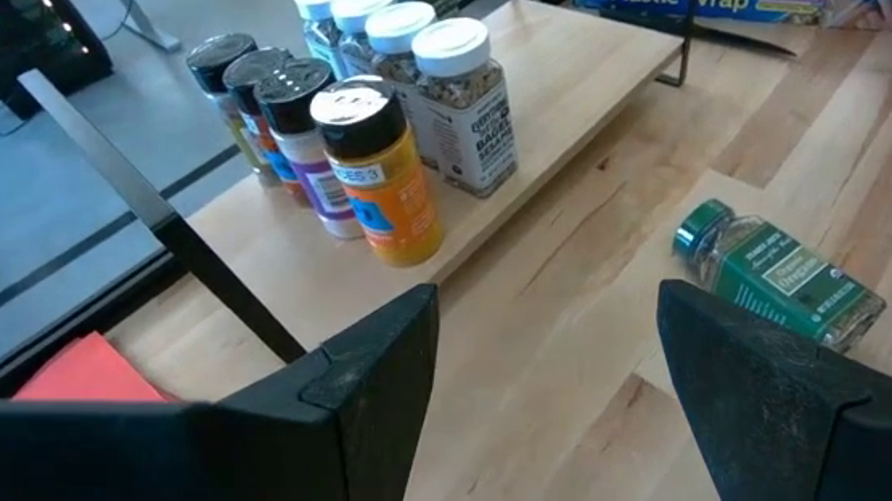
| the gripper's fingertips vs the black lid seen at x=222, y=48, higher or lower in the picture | lower |
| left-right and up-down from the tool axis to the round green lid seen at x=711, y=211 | right by 12.4 centimetres and down by 5.2 centimetres |
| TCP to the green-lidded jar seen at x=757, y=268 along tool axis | 16.4 centimetres |
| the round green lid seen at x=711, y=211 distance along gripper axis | 21.0 centimetres |
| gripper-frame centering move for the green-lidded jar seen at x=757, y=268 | right by 13.5 centimetres and down by 7.0 centimetres |
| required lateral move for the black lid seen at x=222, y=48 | left |
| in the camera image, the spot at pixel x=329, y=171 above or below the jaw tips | above |
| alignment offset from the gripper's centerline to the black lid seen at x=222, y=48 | left by 18.9 centimetres and up by 4.3 centimetres |
